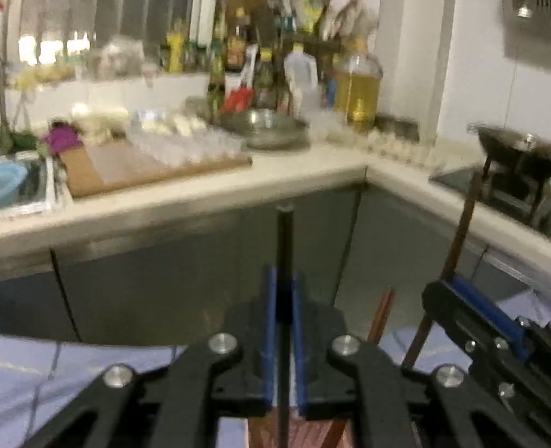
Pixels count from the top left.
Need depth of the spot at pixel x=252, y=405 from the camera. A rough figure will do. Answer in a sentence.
Judging by eye, the spot at pixel x=252, y=405 is 0.07 m from the camera.
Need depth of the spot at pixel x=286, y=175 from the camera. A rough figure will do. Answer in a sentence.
Judging by eye, the spot at pixel x=286, y=175 is 0.71 m from the camera.
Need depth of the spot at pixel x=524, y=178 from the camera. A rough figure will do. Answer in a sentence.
Judging by eye, the spot at pixel x=524, y=178 is 0.78 m from the camera.
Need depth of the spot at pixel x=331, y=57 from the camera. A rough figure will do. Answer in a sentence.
Judging by eye, the spot at pixel x=331, y=57 is 1.06 m from the camera.
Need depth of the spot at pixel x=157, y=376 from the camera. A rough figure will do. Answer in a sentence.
Judging by eye, the spot at pixel x=157, y=376 is 0.07 m from the camera.
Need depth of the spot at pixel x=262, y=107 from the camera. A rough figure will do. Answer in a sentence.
Judging by eye, the spot at pixel x=262, y=107 is 1.03 m from the camera.
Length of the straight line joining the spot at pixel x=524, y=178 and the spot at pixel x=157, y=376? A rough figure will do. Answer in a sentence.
The vector from the spot at pixel x=524, y=178 to the spot at pixel x=157, y=376 has a length of 1.05 m.
